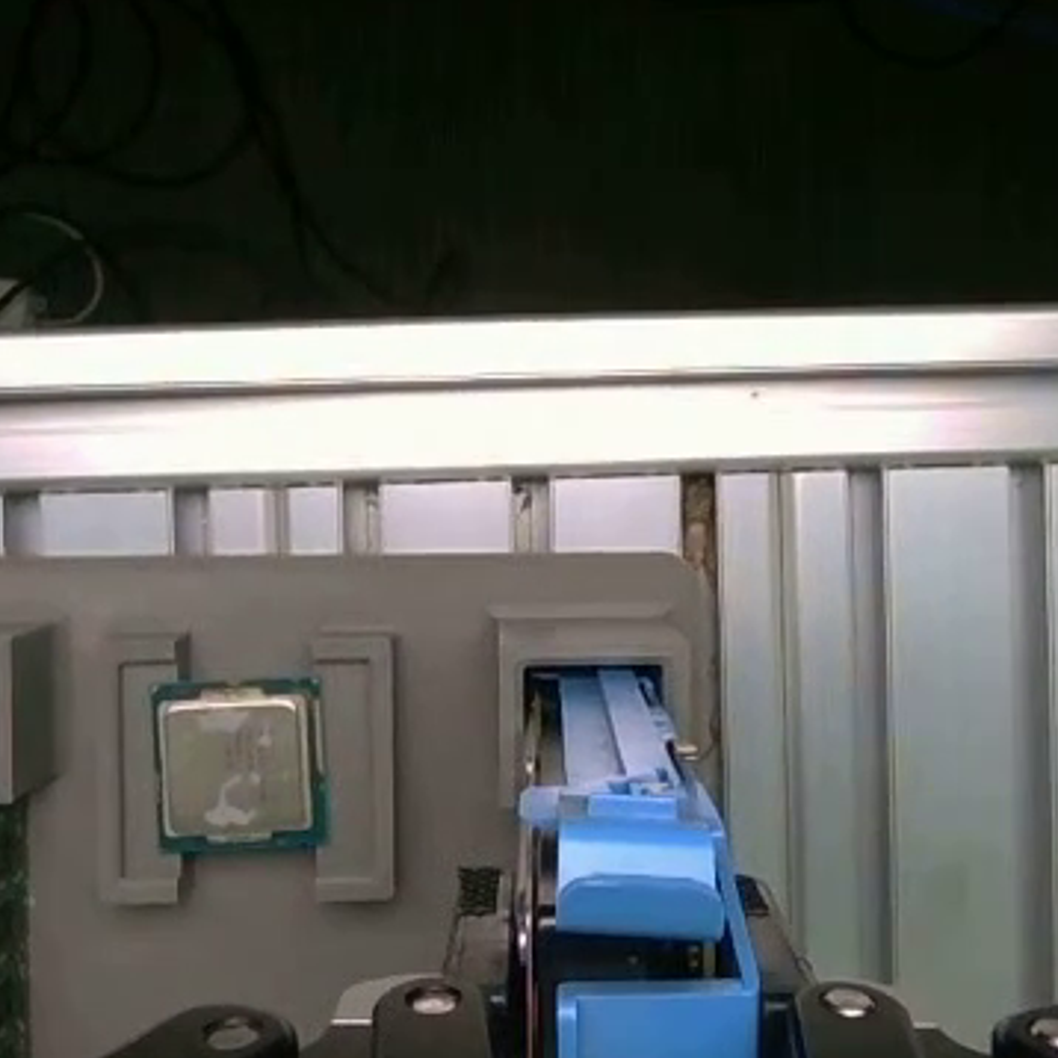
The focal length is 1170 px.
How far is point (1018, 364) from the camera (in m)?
0.28
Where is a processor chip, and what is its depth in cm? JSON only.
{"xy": [237, 746], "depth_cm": 25.5}
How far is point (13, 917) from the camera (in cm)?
25.8
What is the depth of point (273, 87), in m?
1.09
